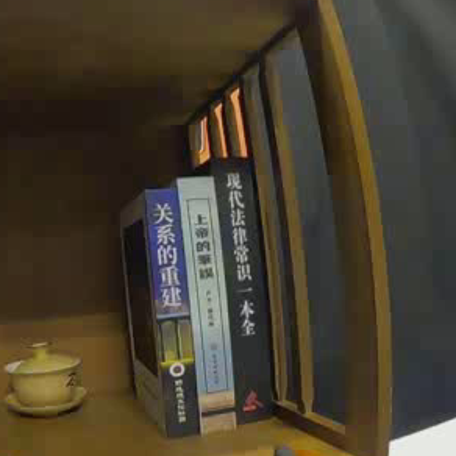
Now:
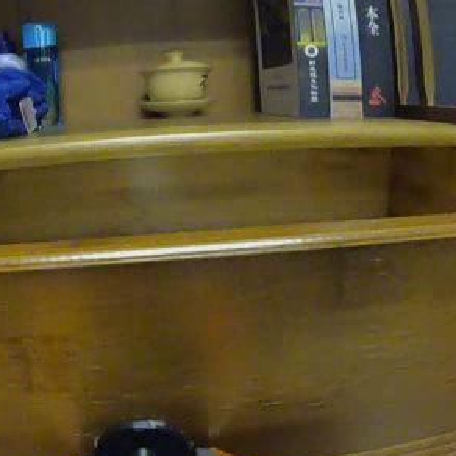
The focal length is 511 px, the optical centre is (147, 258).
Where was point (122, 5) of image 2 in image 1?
out of view
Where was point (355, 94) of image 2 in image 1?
[227, 406]
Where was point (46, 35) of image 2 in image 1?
out of view
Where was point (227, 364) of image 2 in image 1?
out of view
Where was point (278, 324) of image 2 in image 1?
out of view
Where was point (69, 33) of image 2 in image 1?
out of view
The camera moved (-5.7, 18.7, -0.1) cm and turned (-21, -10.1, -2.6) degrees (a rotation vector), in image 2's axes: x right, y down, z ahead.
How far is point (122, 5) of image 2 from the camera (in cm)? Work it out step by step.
Same point in image 1: out of view, so can't triangulate
Estimated depth: about 64.5 cm
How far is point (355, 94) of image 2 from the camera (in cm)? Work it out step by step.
Same point in image 1: (227, 406)
Lens distortion: too large to triangulate
Estimated depth: about 47.3 cm
